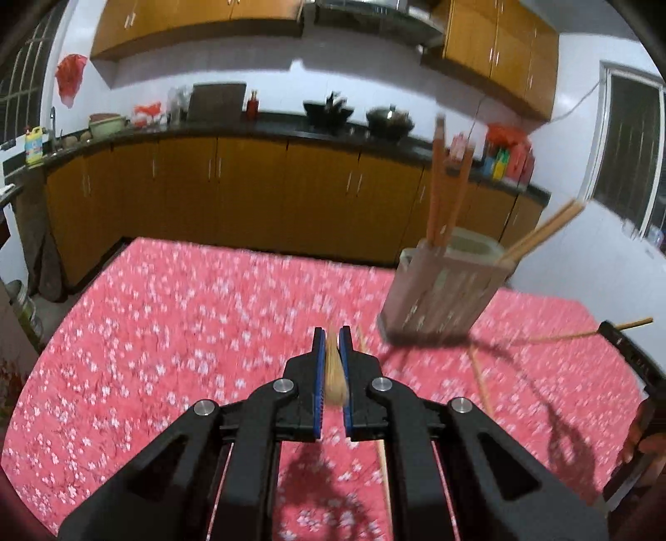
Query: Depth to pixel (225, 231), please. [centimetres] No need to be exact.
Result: 142
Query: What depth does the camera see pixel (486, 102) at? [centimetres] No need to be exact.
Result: 153
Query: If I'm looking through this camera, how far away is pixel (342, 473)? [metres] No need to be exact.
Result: 0.17
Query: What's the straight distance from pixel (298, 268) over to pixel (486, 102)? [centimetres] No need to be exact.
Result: 226
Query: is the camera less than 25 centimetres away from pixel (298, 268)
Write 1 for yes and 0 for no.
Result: 0
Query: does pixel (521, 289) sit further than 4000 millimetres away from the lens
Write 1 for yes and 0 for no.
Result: 0
